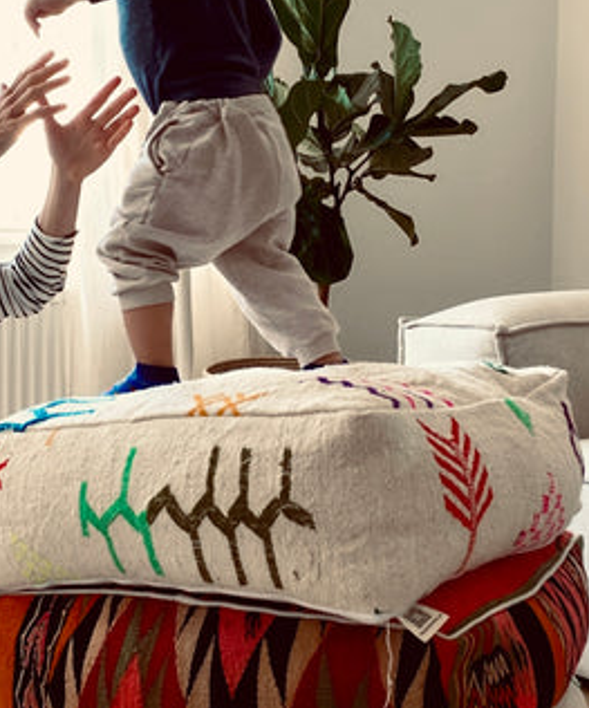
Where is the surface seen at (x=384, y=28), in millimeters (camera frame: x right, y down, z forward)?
(228, -835, 3814)

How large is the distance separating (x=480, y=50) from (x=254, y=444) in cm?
296

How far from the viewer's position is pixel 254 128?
222cm

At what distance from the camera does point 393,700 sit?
1174 mm

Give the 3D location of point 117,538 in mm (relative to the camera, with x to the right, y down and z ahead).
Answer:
(-152, 159, 1243)

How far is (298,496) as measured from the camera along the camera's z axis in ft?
3.81

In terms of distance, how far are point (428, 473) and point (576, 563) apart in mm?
469

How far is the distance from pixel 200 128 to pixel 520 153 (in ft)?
6.61

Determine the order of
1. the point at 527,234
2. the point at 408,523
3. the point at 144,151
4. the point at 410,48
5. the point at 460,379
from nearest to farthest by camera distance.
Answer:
the point at 408,523 < the point at 460,379 < the point at 144,151 < the point at 410,48 < the point at 527,234

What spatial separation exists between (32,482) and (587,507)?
1.18 meters

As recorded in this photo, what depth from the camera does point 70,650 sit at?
1.28m

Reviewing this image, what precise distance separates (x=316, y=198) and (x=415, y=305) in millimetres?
856

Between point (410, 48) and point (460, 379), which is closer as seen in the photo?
point (460, 379)

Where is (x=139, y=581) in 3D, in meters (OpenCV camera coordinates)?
(-0.13, 0.20, 1.26)

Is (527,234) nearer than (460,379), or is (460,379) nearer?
(460,379)

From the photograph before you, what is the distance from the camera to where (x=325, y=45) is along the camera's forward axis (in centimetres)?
311

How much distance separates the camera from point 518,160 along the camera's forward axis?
4.05 m

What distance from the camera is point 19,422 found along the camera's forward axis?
135 centimetres

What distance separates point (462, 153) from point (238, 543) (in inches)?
115

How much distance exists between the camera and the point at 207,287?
346 cm

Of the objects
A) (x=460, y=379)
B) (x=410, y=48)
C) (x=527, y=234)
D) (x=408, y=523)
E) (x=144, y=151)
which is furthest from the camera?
(x=527, y=234)

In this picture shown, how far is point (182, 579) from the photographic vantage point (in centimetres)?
122
